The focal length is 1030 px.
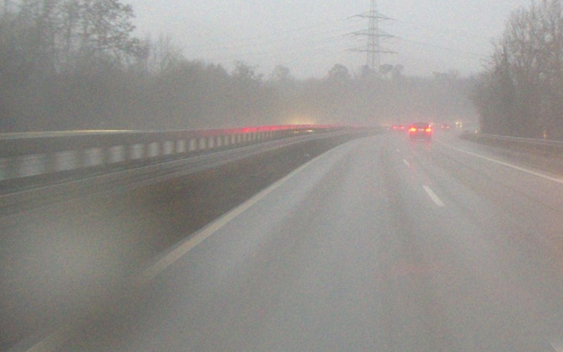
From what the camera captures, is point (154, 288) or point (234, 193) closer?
point (154, 288)

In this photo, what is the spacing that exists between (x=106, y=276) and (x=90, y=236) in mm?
3216

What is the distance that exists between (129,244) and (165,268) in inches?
58.0

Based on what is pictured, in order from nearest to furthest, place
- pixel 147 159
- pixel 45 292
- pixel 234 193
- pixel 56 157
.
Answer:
1. pixel 45 292
2. pixel 56 157
3. pixel 147 159
4. pixel 234 193

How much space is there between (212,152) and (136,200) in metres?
7.75

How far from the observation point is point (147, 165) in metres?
18.2

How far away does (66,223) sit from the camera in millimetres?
14432

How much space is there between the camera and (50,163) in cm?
1291

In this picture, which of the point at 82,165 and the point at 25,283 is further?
the point at 82,165

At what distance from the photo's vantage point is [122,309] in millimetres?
8575

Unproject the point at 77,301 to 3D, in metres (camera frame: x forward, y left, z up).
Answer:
(8.90, 1.67, -0.98)

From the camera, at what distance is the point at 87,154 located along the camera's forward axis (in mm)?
13991

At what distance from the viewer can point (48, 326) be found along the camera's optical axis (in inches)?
312

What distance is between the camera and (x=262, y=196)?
68.0 ft

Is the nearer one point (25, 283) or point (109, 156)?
point (25, 283)

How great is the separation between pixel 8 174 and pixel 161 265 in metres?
2.06

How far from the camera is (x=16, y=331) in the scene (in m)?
7.52

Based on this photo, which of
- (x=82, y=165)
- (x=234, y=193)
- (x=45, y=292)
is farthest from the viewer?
(x=234, y=193)

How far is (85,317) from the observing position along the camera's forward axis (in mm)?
8093

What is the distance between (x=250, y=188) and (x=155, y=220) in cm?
758

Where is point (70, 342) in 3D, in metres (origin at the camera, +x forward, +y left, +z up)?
(7.39, 1.43, -1.08)

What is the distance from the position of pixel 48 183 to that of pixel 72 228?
5.02 feet

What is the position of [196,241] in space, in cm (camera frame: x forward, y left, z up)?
(1301, 103, -76)
